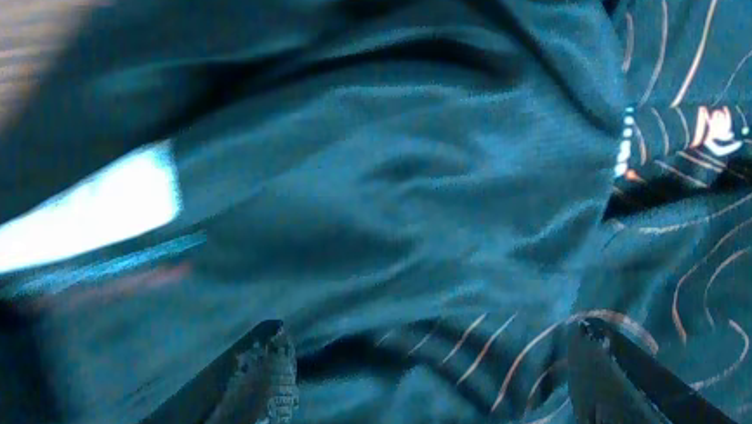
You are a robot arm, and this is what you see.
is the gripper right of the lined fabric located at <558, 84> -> No.
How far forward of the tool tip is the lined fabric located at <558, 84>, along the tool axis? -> 0.086 m along the approach axis.
